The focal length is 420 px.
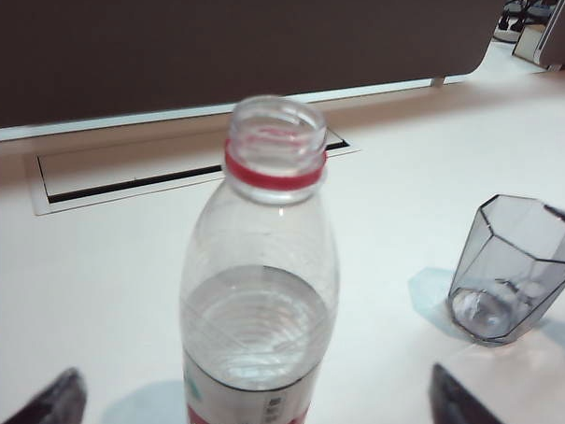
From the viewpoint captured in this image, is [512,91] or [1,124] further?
[512,91]

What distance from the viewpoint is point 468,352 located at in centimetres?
33.4

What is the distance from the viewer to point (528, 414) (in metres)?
0.297

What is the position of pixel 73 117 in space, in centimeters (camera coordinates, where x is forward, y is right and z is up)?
(51.4, -24.8, 11.3)

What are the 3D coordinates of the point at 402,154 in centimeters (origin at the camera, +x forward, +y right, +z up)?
(58.7, 16.6, 8.0)

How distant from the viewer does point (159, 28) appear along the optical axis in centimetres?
49.4

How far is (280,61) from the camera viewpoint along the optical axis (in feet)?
1.983

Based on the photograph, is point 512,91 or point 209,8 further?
point 512,91

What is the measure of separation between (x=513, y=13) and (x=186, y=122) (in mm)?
1058

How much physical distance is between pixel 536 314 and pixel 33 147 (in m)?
0.530

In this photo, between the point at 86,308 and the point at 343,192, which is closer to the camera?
the point at 86,308

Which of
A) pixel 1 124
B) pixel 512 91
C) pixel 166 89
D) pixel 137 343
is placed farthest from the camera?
pixel 512 91

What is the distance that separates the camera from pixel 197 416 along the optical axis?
0.179m

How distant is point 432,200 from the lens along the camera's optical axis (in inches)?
19.85

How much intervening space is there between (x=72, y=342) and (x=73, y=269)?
7.4 cm

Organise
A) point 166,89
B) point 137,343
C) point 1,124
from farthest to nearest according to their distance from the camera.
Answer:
point 166,89 → point 1,124 → point 137,343

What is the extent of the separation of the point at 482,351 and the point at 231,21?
456mm

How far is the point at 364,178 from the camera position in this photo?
0.526 m

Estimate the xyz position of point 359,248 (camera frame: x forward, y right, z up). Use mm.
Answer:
(419, 76, -37)

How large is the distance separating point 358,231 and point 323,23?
12.80 inches

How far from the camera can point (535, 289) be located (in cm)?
29.3

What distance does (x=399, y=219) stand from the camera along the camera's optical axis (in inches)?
18.39

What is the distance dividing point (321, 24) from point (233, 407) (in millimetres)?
557
